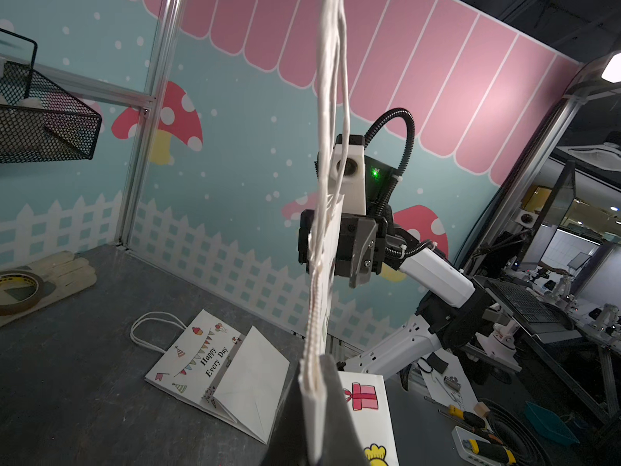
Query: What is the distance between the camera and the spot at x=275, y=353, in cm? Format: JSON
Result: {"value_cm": 69.2}
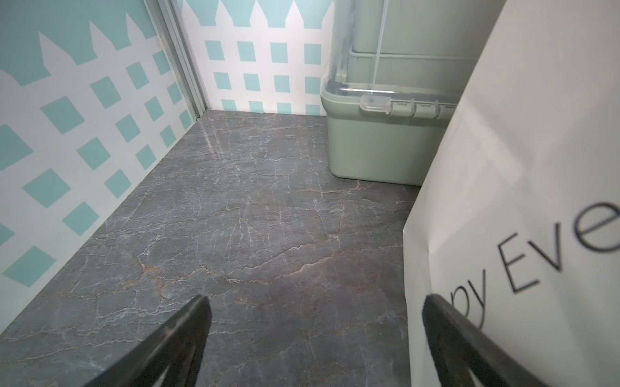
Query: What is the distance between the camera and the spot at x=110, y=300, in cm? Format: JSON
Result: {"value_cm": 19.3}
